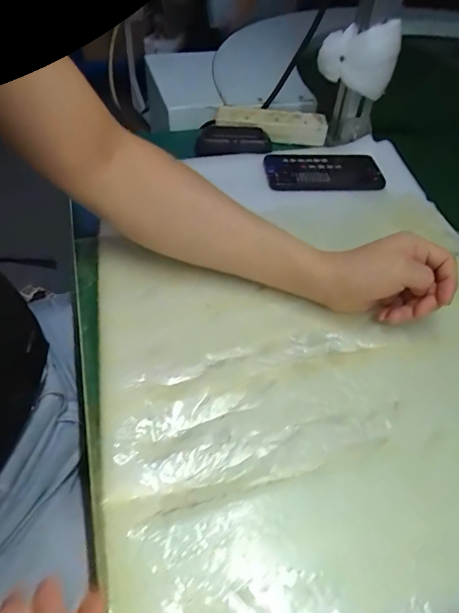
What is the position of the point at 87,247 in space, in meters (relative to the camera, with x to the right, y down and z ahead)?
(-0.157, -0.065, 0.469)

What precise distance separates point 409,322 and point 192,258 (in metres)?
0.213

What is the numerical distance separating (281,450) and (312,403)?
4.9cm

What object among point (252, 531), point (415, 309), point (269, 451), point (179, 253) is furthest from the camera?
point (179, 253)

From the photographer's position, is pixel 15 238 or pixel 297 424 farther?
pixel 15 238

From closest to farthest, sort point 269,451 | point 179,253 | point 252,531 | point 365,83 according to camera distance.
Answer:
point 252,531, point 269,451, point 179,253, point 365,83

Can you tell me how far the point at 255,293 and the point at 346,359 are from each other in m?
0.105

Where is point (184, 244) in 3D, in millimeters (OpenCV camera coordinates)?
(-44, -60, 414)

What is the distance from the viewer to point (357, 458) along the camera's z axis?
1.060 feet

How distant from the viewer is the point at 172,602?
0.259 meters

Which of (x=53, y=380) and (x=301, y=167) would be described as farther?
(x=301, y=167)

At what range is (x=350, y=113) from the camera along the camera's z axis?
2.134 feet

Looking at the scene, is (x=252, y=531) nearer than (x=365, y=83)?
Yes

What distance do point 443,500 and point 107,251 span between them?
37.8 centimetres

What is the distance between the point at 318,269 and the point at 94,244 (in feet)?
0.826

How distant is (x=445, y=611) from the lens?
0.254 meters

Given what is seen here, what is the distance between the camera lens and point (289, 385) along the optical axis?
0.359m

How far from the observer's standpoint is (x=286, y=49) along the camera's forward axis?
677 millimetres

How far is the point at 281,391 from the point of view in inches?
13.91

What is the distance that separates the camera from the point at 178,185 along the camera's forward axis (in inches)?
15.50

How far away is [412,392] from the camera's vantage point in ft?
1.177

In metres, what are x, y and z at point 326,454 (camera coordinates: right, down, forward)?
(0.074, 0.113, 0.323)

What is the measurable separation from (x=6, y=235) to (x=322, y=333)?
1.371ft
